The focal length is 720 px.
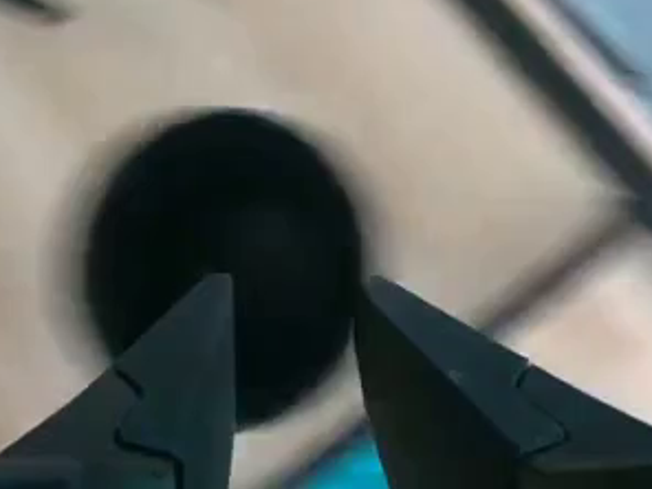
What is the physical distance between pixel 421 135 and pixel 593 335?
21.5 centimetres

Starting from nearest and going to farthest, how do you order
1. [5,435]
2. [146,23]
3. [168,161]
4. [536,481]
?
[536,481] < [168,161] < [146,23] < [5,435]

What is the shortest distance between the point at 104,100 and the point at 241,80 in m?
0.18

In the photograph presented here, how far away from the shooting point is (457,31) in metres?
0.31

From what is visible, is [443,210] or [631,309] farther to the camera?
[631,309]

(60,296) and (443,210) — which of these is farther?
(60,296)

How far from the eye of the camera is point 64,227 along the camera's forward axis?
0.44 m

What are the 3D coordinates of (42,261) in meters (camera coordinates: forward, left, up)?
(0.438, 0.179, -0.011)

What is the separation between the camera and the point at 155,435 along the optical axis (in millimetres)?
61

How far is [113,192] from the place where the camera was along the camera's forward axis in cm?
17.3

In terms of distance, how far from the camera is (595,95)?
451mm

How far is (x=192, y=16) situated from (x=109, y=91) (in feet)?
0.55

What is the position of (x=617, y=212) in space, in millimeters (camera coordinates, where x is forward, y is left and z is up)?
(310, -119, 14)

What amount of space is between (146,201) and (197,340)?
0.341 feet

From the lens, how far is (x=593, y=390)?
1.487 feet

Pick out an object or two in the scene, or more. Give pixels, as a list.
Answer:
- black cup [227,250]

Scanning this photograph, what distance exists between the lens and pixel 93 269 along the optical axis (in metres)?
0.17

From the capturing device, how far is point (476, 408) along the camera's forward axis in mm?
73
